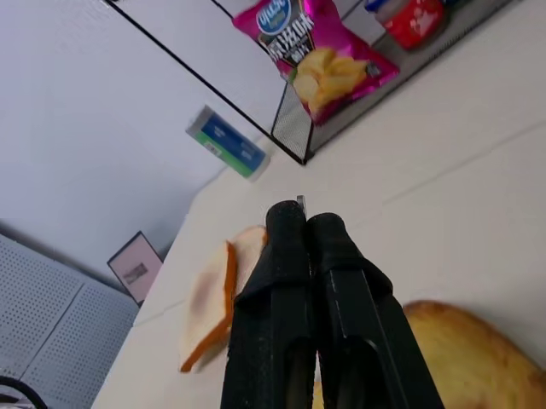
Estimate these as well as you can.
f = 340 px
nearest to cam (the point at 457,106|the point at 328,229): The point at 328,229
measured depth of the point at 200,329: 349 millimetres
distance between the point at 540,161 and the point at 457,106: 106 millimetres
